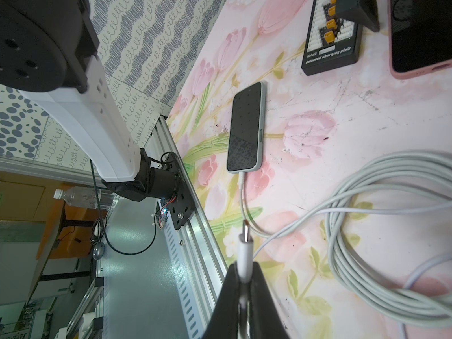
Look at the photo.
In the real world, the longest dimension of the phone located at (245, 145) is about 15 cm.
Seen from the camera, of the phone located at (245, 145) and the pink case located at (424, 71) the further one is the phone.
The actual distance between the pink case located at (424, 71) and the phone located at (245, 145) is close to 23 cm.
